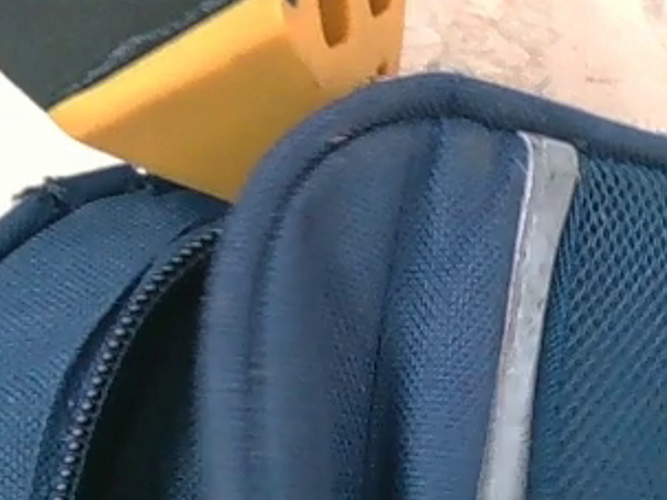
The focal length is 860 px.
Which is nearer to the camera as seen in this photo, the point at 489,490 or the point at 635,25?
the point at 489,490

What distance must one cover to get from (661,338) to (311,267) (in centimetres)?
4.7

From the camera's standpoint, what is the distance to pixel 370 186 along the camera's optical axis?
9.4 cm

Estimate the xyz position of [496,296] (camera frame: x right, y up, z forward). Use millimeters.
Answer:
(19, -5, 97)

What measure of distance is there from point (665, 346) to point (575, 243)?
17 millimetres

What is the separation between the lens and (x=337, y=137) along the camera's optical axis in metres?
0.092

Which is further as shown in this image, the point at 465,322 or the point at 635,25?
the point at 635,25

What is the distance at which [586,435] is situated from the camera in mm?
98

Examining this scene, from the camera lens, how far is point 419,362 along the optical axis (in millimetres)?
94

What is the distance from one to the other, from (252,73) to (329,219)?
0.017 m

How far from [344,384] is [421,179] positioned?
0.026 m

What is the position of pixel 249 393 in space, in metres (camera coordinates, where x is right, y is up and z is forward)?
(-0.007, -0.013, 0.075)

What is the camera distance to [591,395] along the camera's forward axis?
0.099m

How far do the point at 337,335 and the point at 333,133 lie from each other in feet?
0.070

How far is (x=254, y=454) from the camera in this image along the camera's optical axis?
74mm

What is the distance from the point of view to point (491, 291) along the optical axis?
0.319 feet

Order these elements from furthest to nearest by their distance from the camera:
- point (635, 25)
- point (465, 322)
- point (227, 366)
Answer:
point (635, 25), point (465, 322), point (227, 366)

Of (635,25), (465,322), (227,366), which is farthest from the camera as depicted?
(635,25)

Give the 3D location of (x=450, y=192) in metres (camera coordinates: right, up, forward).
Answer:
(0.013, 0.006, 0.099)

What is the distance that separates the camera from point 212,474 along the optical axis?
74mm

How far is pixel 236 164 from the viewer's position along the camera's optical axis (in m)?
0.104

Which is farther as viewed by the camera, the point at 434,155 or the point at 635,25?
the point at 635,25

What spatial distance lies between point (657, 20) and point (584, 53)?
40mm
